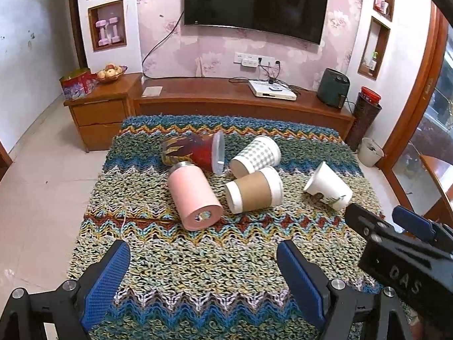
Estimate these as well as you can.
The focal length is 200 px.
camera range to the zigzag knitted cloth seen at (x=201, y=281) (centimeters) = 27.7
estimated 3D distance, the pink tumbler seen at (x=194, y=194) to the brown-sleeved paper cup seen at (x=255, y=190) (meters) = 0.097
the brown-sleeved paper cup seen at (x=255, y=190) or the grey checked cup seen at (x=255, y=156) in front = brown-sleeved paper cup
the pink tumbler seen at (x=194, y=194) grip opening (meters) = 0.062
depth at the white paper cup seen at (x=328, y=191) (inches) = 12.9
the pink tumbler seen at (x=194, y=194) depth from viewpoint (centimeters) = 29.9
